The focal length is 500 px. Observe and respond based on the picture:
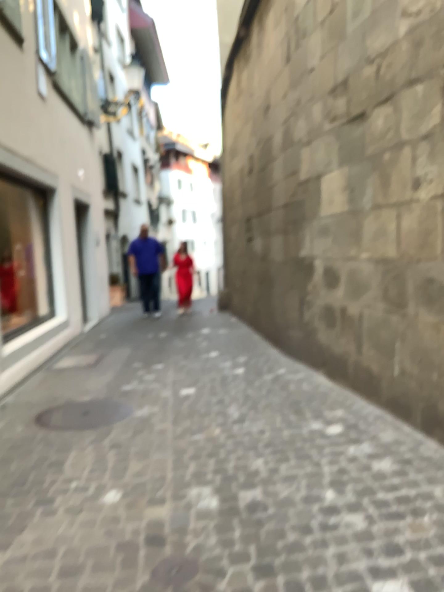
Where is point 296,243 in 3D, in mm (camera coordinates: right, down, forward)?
(725, -451, 4828)

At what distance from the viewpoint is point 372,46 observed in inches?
132

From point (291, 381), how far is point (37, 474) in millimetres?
2175

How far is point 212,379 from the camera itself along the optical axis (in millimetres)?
4566

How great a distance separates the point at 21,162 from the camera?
4664mm

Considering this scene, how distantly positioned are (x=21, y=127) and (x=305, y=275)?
3.07 metres

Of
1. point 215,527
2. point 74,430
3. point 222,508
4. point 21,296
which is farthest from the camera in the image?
point 21,296

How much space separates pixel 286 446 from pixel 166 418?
1.03 metres

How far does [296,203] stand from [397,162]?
176cm

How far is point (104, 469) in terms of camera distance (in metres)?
2.81

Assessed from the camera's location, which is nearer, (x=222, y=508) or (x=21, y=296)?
(x=222, y=508)

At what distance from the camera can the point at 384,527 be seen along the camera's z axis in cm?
204

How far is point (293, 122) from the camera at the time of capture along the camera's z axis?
15.9 ft

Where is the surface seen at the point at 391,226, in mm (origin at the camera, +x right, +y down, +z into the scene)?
(1091, -404, 3211)

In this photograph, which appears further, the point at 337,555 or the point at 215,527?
the point at 215,527

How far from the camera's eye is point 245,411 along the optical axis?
11.8 ft

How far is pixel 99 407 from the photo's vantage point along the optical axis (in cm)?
392

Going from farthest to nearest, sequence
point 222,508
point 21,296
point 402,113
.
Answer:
point 21,296
point 402,113
point 222,508

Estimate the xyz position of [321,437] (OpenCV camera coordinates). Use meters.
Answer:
(0.60, 0.89, 3.00)

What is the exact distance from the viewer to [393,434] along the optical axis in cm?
293

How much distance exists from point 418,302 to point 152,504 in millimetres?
1856

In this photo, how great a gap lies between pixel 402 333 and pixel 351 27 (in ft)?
7.28

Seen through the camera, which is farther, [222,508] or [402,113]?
[402,113]
